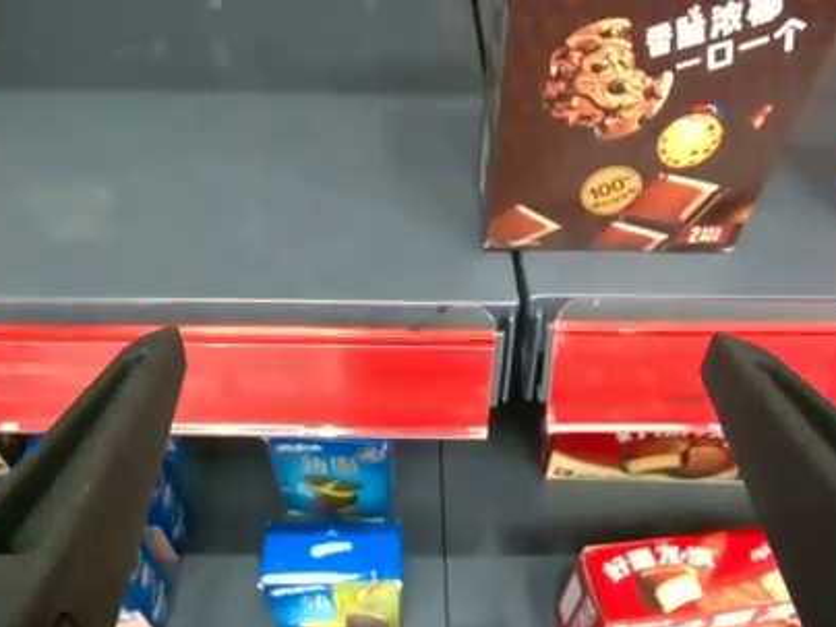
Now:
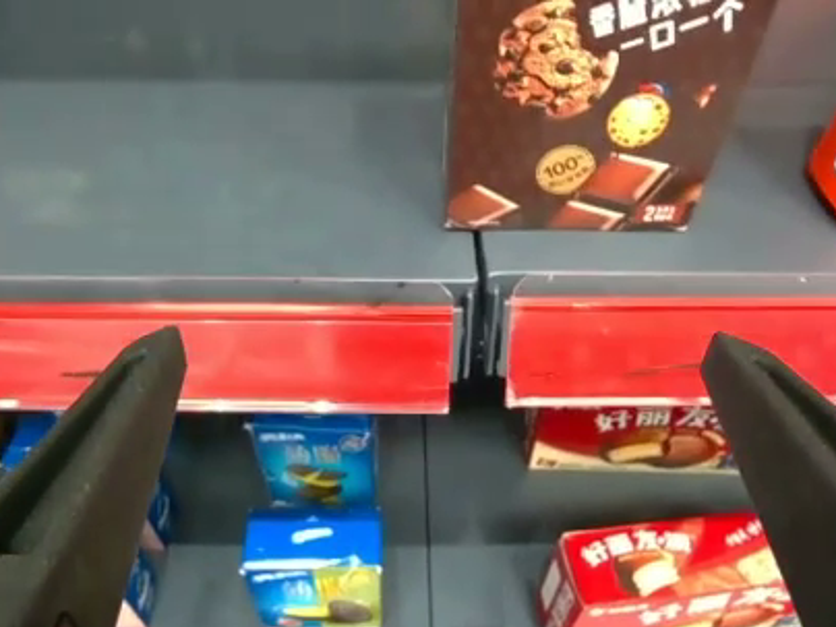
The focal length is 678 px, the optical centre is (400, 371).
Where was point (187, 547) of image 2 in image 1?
[201, 557]
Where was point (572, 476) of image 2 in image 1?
[589, 487]
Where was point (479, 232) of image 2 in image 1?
[518, 253]
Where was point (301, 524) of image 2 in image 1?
[319, 538]
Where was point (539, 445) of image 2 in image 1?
[556, 456]
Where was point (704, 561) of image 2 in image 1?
[728, 577]
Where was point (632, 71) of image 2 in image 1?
[686, 91]
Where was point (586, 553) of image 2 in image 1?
[608, 568]
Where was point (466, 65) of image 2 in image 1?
[514, 84]
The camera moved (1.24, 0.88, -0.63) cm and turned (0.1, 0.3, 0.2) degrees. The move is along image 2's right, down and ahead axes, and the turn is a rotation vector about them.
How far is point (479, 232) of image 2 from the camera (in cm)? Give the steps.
Match in image 1: (518, 253)
Lens distortion: small
Without the rotation = (518, 253) rotated by (-0.1, -0.3, -0.2) degrees = (514, 254)
Disparity in x = 514 - 479 = 35 px
Pixels from centre = 514 - 400 = 114 px
Depth = (focal length * move right - pixels from centre * move ahead) / disparity = (678 * 1.24 - 114 * (-0.63)) / 35 = (840.72 - (-71.82)) / 35 = 912.54 / 35 = 26.1 cm
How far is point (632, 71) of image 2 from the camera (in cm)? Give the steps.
Match in image 1: (686, 91)
Lens distortion: small
Without the rotation = (686, 91) rotated by (-0.1, -0.3, -0.2) degrees = (681, 92)
Disparity in x = 681 - 632 = 49 px
Pixels from centre = 681 - 400 = 281 px
Depth = (focal length * move right - pixels from centre * move ahead) / disparity = (678 * 1.24 - 281 * (-0.63)) / 49 = (840.72 - (-177.03)) / 49 = 1017.75 / 49 = 20.8 cm
